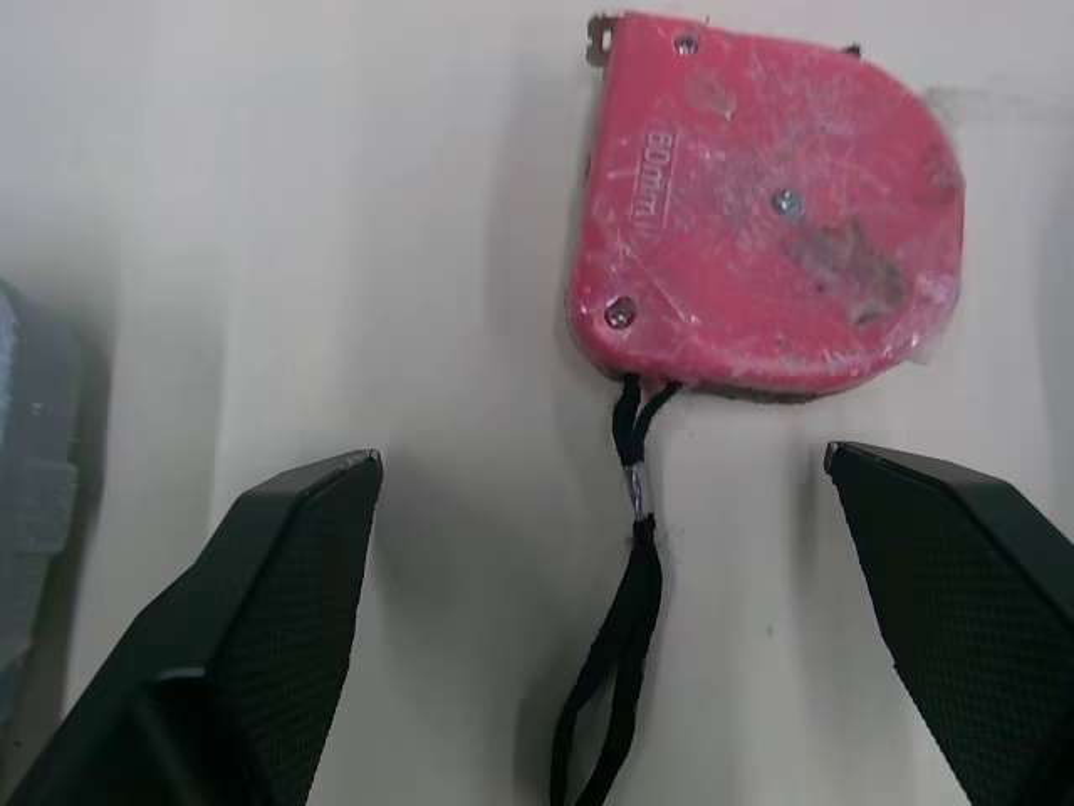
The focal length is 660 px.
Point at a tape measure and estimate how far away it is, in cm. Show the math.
Position in the image: (771, 219)
Edges: (585, 193), (964, 233)
Apparent span = √((964 - 585)² + (233 - 193)²) = 381 px
Physical span ≈ 6.0 cm
Distance = focal length · physical span / apparent span = 660 · 6.0 / 381 = 10.4 cm
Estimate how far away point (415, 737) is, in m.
0.097
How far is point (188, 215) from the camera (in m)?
0.111
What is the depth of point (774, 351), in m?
0.097
